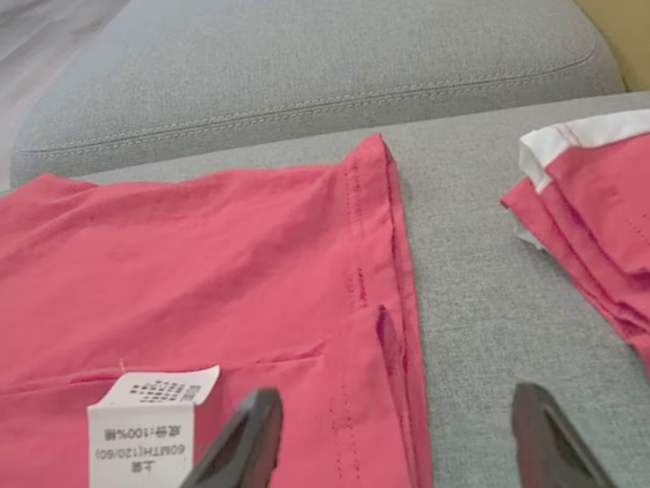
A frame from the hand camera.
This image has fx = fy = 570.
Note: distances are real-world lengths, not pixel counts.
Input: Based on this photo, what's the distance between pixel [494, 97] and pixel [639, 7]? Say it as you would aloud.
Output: fifteen centimetres
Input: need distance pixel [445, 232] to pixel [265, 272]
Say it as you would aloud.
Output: seven centimetres
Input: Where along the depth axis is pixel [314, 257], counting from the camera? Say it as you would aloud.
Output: twenty-two centimetres
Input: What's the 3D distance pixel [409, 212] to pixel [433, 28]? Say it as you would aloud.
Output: thirty-two centimetres
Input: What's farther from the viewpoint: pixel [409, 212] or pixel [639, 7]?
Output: pixel [639, 7]
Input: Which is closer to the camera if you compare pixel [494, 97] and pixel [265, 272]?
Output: pixel [265, 272]
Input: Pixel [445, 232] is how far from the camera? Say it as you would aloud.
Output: twenty-two centimetres
